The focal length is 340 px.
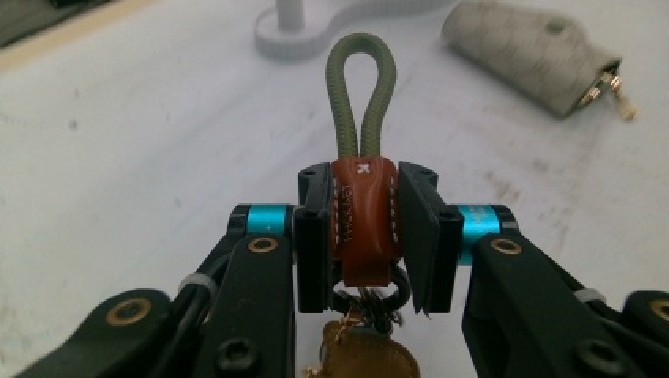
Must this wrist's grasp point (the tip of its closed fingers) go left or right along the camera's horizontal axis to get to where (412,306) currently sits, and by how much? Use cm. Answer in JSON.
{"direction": "right", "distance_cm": 2.4}

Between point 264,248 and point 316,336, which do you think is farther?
point 316,336

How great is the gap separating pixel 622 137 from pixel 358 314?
21.1 centimetres

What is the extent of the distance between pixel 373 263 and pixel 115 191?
0.157 metres

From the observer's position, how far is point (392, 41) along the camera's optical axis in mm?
267

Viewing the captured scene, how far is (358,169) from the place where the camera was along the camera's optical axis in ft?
0.364

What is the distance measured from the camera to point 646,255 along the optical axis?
0.528 ft

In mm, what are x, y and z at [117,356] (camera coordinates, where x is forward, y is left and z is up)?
(49, 31, -24)

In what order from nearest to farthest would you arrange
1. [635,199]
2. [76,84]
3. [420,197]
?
1. [420,197]
2. [635,199]
3. [76,84]

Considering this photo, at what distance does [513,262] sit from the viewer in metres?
0.069

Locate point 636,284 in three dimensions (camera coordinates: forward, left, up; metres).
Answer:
(0.153, -0.136, -0.043)

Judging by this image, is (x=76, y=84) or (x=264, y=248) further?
(x=76, y=84)

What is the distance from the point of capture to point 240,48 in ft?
0.864

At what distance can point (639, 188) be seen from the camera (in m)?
0.184

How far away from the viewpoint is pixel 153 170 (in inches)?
7.56

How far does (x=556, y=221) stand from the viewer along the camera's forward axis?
0.172m

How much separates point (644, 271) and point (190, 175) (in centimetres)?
23.0

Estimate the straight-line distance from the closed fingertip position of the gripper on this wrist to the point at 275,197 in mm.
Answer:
79

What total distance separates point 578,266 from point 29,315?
0.803 ft

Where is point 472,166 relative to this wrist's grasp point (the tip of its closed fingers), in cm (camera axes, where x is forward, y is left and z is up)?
(8.0, -6.8, 2.0)

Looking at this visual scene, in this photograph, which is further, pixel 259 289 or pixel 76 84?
pixel 76 84

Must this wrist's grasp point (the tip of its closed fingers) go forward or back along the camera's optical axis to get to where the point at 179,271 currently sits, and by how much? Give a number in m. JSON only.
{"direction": "forward", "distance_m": 0.043}

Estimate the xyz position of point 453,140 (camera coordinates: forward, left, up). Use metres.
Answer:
(0.204, -0.071, 0.029)

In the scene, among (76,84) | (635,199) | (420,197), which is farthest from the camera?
(76,84)

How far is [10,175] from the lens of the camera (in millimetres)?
191

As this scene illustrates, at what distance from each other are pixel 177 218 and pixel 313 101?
11.1cm

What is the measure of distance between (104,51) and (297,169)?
19.7 cm
